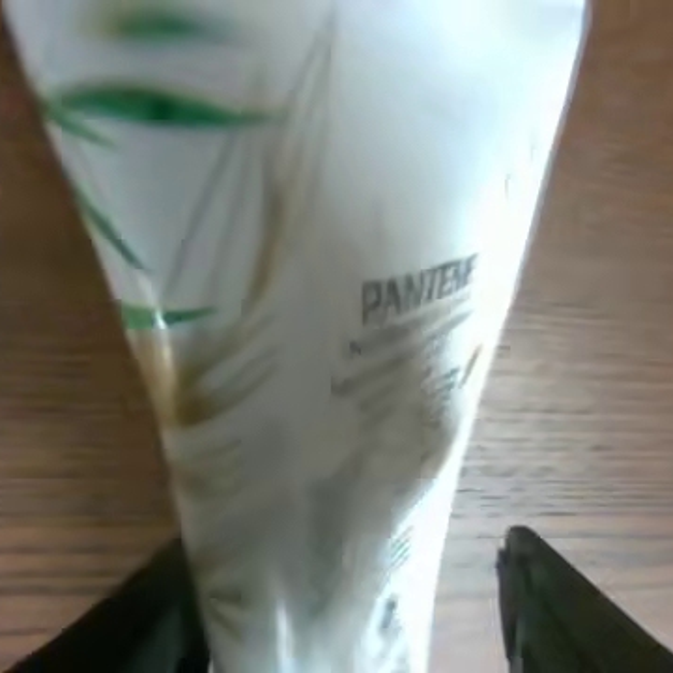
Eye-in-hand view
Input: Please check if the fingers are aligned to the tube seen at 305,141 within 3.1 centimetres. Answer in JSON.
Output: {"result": false}
